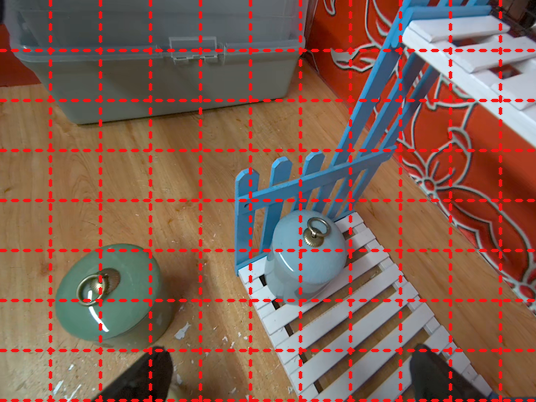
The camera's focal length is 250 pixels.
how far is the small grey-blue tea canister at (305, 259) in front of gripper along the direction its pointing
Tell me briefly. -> The small grey-blue tea canister at (305, 259): 5.6 inches.
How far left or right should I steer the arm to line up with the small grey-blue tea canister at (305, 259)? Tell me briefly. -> Around 0.6 inches right.
